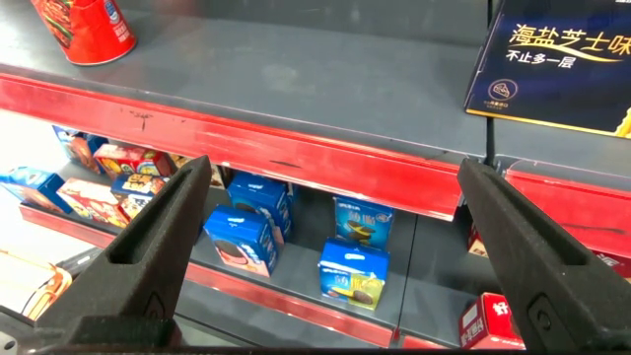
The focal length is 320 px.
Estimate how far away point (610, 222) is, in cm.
21.7
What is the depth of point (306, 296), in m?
0.571
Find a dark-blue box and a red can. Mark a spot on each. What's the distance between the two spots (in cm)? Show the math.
Dark-blue box: pixel (353, 264), depth ≈ 49.5 cm
Red can: pixel (86, 24), depth ≈ 29.3 cm
Difference across the image ≈ 38.8 cm
Depth difference = 49.5 - 29.3 = 20.2 cm
Total distance = √(difference across the image² + depth difference²) = √(38.8² + 20.2²) = 43.7 cm
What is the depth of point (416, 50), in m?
0.316
